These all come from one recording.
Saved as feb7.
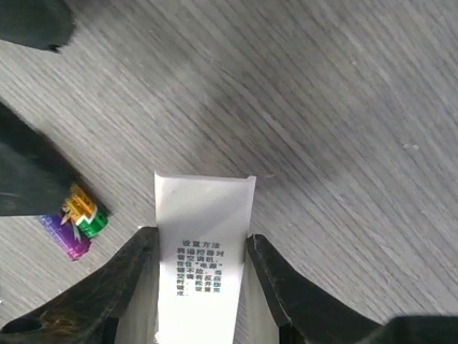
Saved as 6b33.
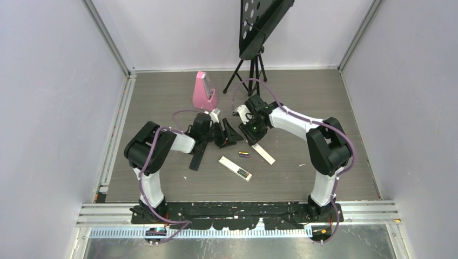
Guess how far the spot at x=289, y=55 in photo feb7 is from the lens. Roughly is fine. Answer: 15 centimeters
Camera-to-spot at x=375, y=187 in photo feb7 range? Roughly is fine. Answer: 17 centimeters
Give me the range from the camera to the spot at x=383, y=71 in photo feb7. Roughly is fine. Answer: 15 centimeters
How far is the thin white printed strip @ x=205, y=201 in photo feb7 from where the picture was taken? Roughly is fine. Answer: 14 centimeters
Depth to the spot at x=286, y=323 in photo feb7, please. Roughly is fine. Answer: 7 centimeters
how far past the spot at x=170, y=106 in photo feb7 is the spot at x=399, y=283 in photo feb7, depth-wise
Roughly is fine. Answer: 3 centimeters
